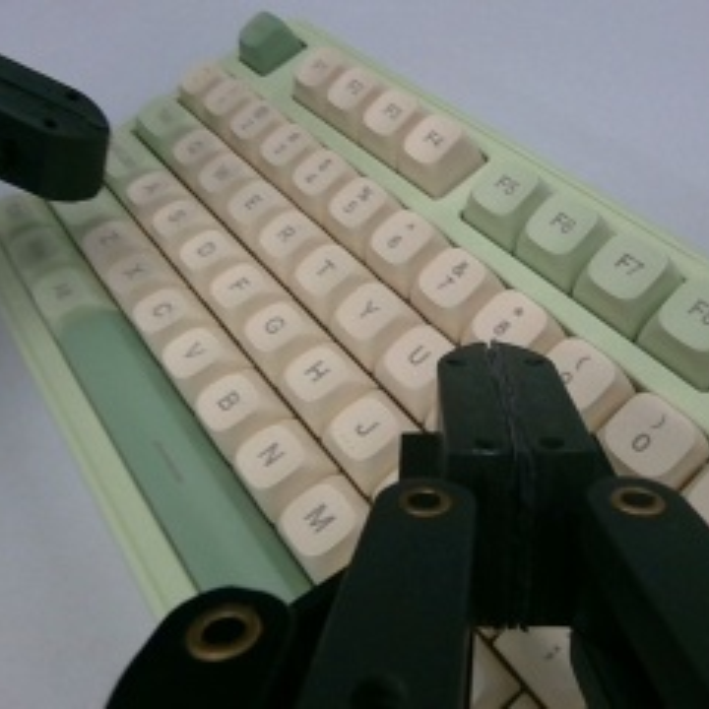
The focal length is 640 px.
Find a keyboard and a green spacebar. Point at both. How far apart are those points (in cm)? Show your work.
Keyboard: at (323, 234), depth ≈ 17.1 cm
Green spacebar: at (220, 530), depth ≈ 13.2 cm
Gap across the image ≈ 6.9 cm
Depth gap = 17.1 - 13.2 = 3.9 cm
Distance = √(gap across the image² + depth gap²) = √(6.9² + 3.9²) = 7.9 cm
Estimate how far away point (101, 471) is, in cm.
15.0
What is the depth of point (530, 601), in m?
0.07
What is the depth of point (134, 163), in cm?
20.5
